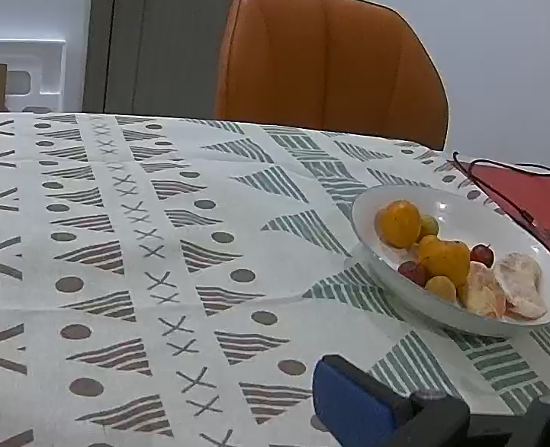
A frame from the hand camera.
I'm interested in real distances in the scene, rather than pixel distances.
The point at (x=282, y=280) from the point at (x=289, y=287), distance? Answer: 0.9 cm
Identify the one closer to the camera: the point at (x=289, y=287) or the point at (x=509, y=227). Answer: The point at (x=289, y=287)
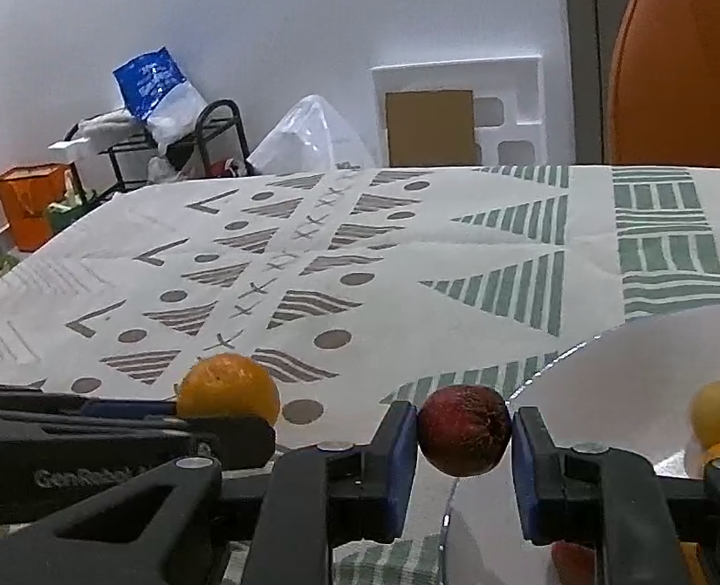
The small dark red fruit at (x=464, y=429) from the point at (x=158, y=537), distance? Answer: 7.2 cm
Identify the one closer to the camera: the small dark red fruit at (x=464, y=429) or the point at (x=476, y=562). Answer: The small dark red fruit at (x=464, y=429)
